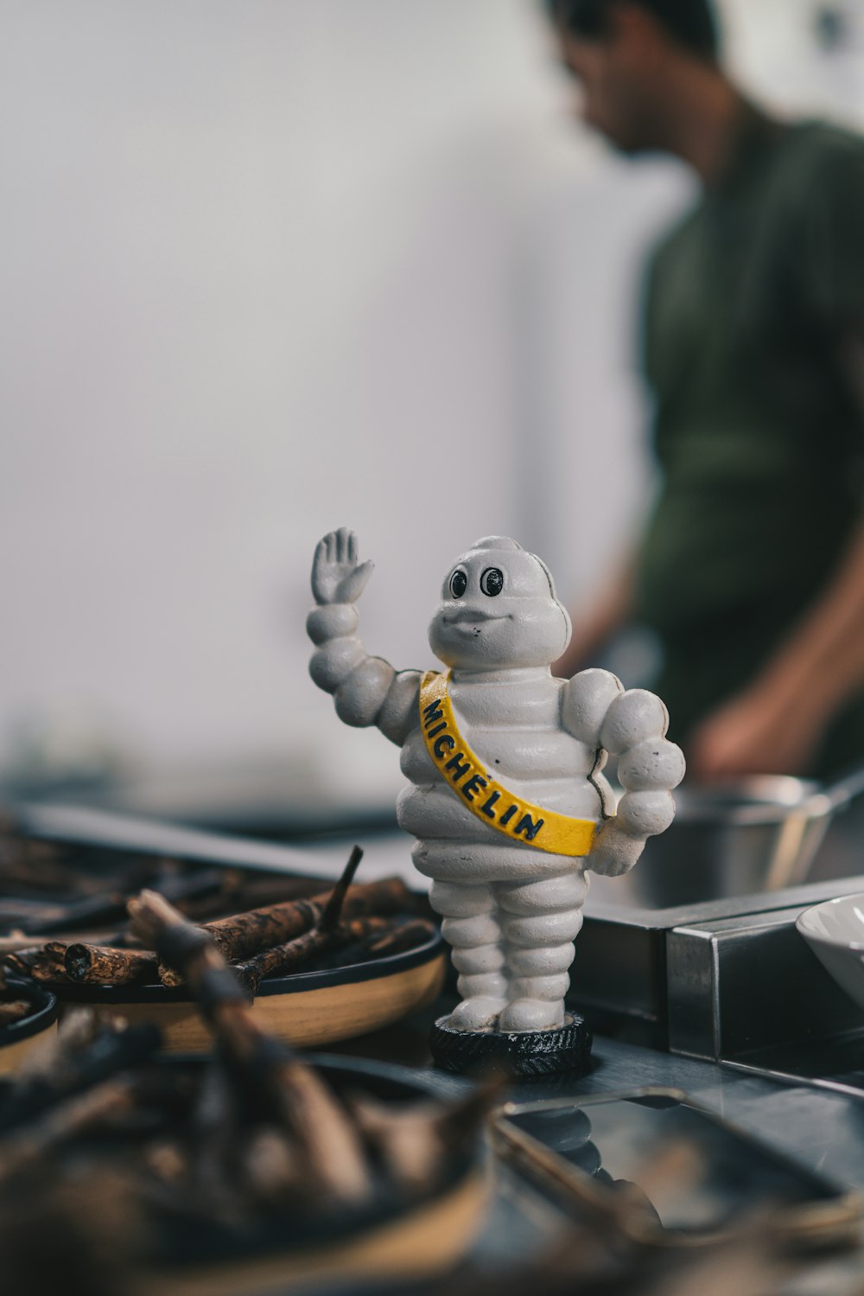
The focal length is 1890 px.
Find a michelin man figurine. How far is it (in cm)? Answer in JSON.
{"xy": [501, 781], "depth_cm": 75.4}
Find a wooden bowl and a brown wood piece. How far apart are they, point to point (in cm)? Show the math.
Wooden bowl: pixel (289, 1002), depth ≈ 78.0 cm
Brown wood piece: pixel (262, 1055), depth ≈ 61.6 cm
Offset in the image plane ≈ 1.4 cm
Depth offset = 78.0 - 61.6 = 16.4 cm
Distance = √(offset in the image plane² + depth offset²) = √(1.4² + 16.4²) = 16.5 cm
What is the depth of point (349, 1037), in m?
0.817
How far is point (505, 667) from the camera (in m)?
0.772
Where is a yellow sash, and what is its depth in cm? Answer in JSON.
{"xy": [487, 787], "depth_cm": 75.2}
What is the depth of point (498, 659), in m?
0.768
